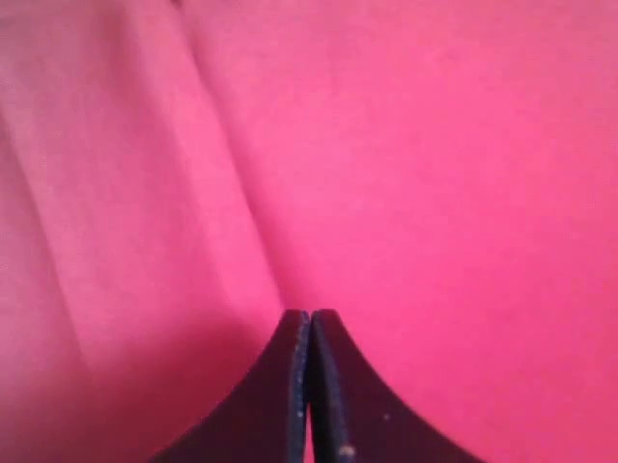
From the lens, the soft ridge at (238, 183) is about 5.6 inches away.
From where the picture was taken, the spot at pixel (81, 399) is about 5.5 inches away.
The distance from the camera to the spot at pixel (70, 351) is 5.5 inches.
